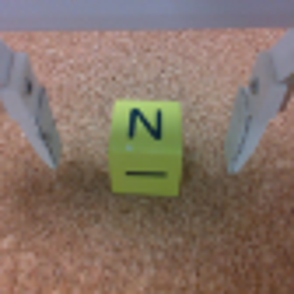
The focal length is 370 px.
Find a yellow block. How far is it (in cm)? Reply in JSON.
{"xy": [145, 148], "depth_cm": 17.0}
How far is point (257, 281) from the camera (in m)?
0.17
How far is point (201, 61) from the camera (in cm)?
26.9
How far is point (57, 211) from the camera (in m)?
0.19
